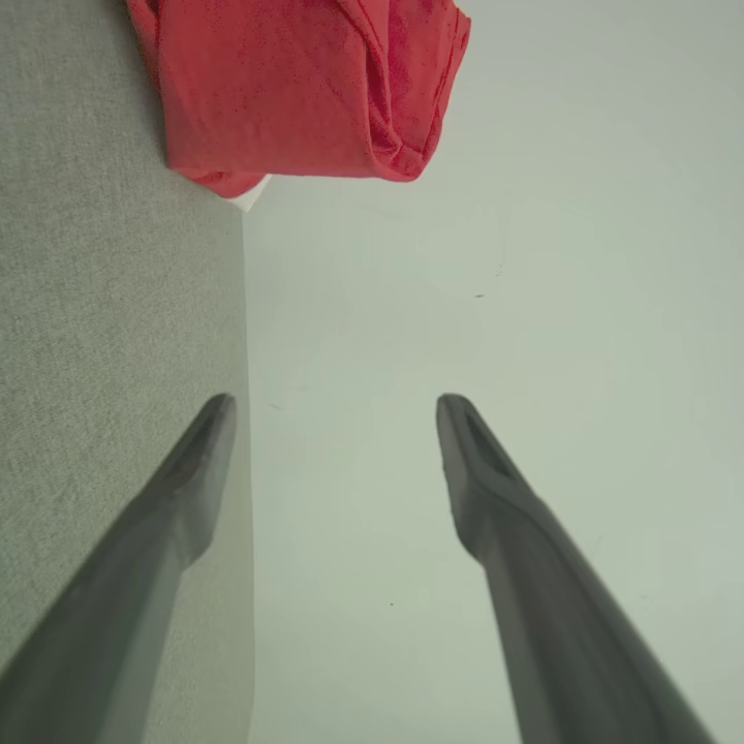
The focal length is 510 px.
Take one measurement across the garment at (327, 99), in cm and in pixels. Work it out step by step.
Actual size ≈ 11.8 cm
Edge pixels: (161, 99), (448, 99)
Size in the image = 448 - 161 = 287 px
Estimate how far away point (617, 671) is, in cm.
5.3
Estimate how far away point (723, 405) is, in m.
0.604
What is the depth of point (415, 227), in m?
0.536
